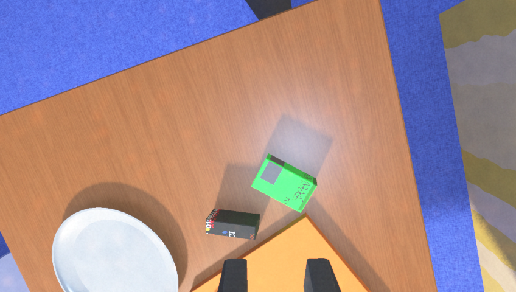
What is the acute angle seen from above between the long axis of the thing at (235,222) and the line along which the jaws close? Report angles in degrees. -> 3
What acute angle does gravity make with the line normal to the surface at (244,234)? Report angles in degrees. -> 0
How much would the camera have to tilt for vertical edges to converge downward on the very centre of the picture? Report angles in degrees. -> 16
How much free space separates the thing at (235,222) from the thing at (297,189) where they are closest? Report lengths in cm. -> 4
